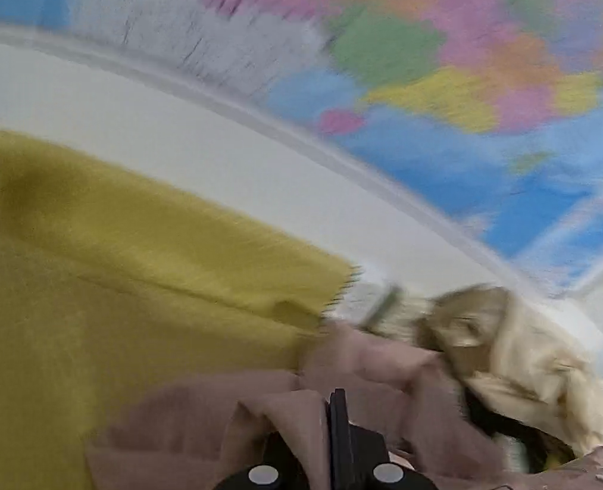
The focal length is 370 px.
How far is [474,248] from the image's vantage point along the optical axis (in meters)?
0.400

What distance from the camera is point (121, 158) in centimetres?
30.8

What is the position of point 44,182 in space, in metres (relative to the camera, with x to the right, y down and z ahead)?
(-0.247, -0.072, 0.288)

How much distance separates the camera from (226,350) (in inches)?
12.49

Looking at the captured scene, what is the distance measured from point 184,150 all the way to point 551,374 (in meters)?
0.498

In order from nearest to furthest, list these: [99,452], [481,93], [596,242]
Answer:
[99,452] < [481,93] < [596,242]

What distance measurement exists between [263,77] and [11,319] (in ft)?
0.902

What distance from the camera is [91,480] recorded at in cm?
18.3

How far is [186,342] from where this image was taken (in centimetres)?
30.2

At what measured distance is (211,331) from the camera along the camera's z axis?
323mm

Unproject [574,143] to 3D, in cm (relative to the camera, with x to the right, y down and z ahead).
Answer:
(27.3, -11.8, 29.0)

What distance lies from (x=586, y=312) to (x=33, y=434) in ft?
2.488

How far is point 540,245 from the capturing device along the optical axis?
392 millimetres

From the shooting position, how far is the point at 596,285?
1.454 feet

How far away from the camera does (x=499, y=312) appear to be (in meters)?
0.399

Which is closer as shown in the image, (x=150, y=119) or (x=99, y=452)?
(x=99, y=452)

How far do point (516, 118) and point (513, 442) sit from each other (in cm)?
44.8

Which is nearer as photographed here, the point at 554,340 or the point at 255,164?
the point at 255,164

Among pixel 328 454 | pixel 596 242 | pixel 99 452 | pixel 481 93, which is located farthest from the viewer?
pixel 596 242

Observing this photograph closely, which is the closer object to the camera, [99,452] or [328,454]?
[328,454]

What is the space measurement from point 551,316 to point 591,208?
9.09 inches

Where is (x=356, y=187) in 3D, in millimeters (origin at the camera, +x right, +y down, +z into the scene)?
(51, -55, 341)

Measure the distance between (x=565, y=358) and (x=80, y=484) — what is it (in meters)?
0.559
